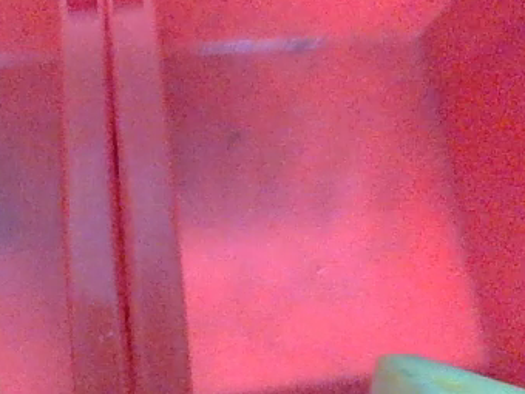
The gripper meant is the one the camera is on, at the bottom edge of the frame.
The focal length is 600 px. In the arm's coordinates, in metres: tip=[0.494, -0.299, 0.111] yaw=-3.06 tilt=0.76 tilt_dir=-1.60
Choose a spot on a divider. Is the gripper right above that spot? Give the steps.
Divider: pixel (108, 260)
Going straight down, the gripper lands at: (177, 385)
Offset right in the picture: about -0.012 m
Offset up in the picture: about 0.023 m
Picture right, in the arm's axes = (cos(yaw), sin(yaw)) = (cos(-3.06), sin(-3.06)) = (-0.997, -0.082)
Picture up, in the arm's axes = (-sin(yaw), cos(yaw)) = (0.082, -0.997)
Move = offset right * picture right + offset up * picture up = -0.012 * (-0.997, -0.082) + 0.023 * (0.082, -0.997) = (0.014, -0.022) m
Target = tip + move = (0.494, -0.299) + (0.014, -0.022) = (0.508, -0.321) m
Length of the move = sqrt(0.014^2 + (-0.022)^2) = 0.026 m
Lined up (within 0.02 m)? 0.026 >= 0.02, so no
